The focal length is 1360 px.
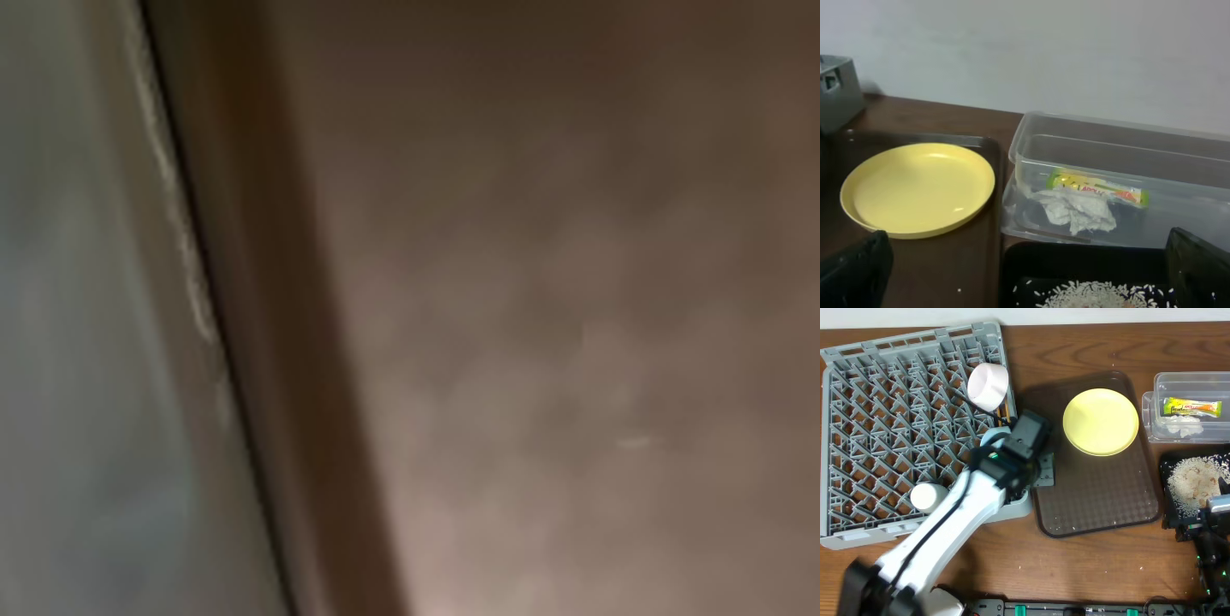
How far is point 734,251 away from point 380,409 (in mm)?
62

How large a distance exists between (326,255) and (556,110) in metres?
0.042

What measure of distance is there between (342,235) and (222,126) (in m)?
0.024

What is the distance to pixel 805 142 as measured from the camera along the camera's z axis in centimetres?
21.3

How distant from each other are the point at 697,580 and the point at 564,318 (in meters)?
0.049

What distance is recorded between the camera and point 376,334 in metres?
0.212

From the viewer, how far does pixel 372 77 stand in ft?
0.684

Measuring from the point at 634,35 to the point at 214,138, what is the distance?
6.6cm

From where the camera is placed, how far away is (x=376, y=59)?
0.683 feet

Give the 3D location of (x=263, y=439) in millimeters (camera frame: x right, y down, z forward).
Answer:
(-22, 20, 213)

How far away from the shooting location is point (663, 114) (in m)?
0.212

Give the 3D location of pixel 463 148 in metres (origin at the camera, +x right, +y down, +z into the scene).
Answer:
(0.009, -0.025, 0.210)

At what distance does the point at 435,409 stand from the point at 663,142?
5.5 centimetres

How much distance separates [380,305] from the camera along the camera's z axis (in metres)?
0.212

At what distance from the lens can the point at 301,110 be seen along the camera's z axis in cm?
20.8

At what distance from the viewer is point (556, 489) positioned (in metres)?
0.216

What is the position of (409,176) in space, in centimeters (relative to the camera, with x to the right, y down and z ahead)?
(0.1, -2.0, 21.0)

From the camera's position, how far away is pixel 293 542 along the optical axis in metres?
0.215
